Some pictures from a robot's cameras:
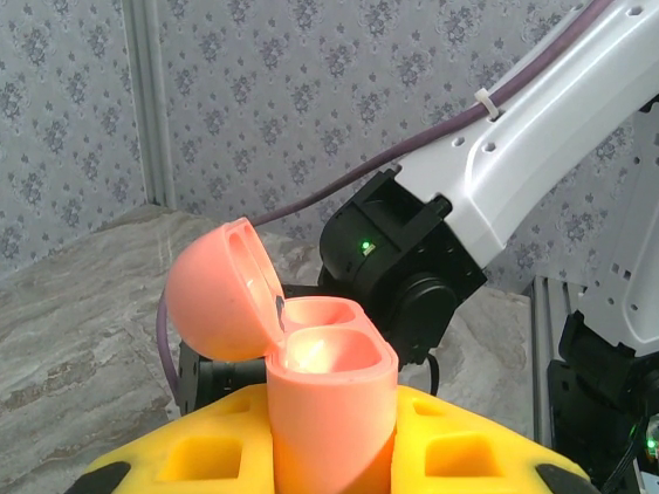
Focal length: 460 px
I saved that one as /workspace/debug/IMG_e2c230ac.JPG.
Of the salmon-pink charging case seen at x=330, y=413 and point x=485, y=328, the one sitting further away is point x=485, y=328.
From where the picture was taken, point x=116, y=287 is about 64.5 centimeters away.
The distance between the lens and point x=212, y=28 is 76.6 centimeters.
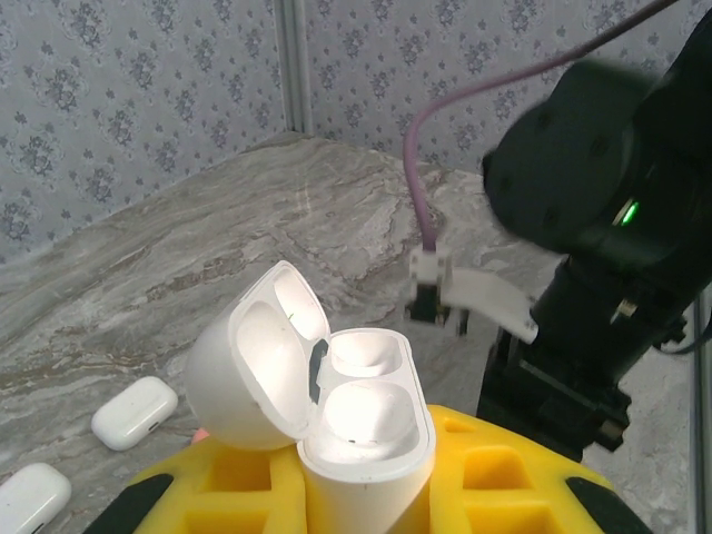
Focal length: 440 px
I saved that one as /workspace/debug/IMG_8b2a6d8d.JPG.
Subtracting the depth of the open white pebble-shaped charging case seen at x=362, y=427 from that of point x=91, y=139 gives 51.3 centimeters.
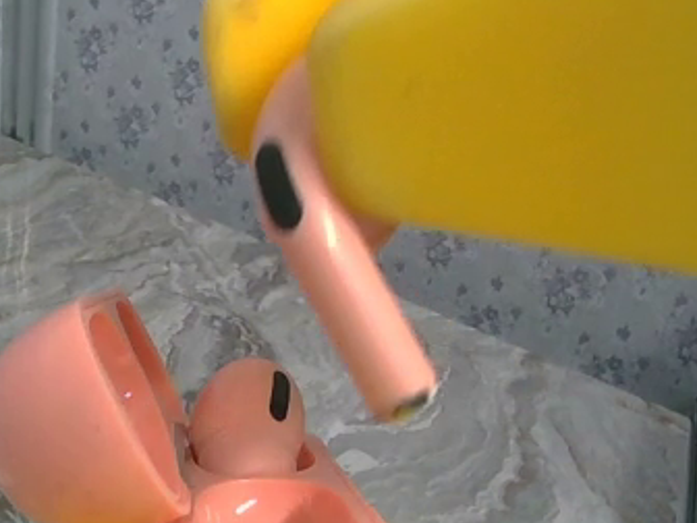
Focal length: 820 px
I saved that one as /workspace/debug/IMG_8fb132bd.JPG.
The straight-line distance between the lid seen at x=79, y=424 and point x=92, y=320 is 1.0 centimeters.
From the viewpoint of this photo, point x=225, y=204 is 84.3 centimeters away.
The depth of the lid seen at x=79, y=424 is 6.1 centimeters.
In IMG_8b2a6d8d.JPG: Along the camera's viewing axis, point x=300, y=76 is 86.6 centimeters out.
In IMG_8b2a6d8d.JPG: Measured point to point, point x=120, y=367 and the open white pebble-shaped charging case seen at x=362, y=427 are 39.5 centimeters apart.
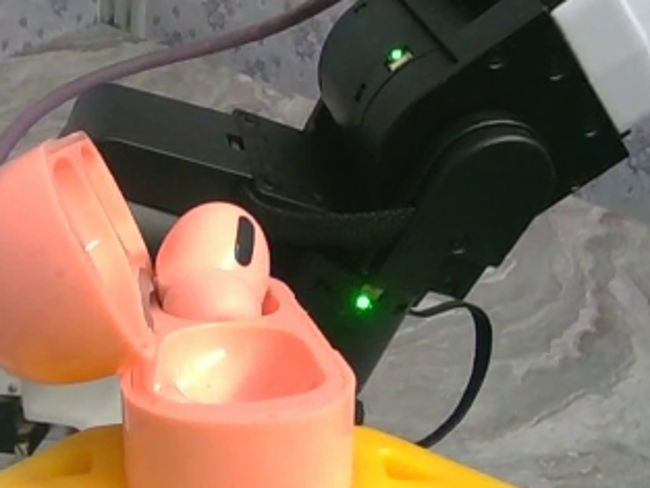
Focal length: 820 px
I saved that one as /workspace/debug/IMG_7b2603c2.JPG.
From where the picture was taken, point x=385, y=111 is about 21.9 centimeters away.
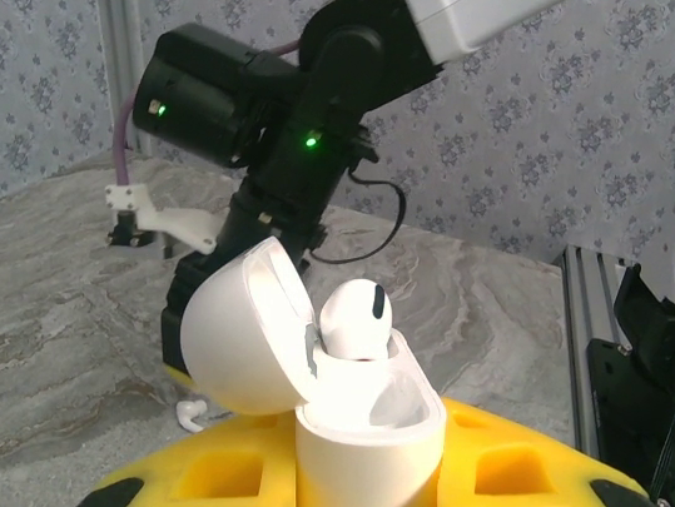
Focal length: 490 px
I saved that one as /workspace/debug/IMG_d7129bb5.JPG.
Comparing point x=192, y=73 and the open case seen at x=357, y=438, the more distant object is point x=192, y=73.
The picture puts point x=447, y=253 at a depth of 64.3 centimeters.
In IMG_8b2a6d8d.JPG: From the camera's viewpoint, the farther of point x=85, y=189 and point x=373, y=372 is point x=85, y=189.
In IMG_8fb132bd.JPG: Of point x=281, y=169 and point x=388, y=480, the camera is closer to point x=281, y=169.
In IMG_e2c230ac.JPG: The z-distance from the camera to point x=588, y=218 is 68.7 centimeters.
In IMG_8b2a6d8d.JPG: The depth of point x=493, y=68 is 68.8 centimeters.
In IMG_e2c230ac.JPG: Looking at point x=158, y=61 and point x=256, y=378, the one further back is point x=158, y=61.
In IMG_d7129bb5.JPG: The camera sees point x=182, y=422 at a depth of 38.6 centimeters.
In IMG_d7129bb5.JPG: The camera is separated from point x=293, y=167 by 28.5 centimeters.
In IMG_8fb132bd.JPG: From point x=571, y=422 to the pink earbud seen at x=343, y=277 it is 58.9 centimeters.
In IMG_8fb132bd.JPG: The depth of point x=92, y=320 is 6.8 centimeters.
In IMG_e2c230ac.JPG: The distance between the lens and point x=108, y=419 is 45.1 centimeters.
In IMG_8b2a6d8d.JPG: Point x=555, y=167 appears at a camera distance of 15.7 centimeters.
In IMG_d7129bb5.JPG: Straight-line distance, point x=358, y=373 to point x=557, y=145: 64.8 centimeters.
